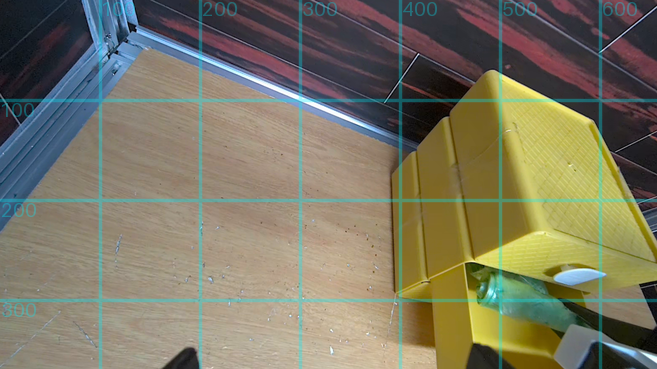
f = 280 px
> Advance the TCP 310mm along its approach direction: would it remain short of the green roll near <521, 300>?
No
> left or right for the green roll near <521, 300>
Right
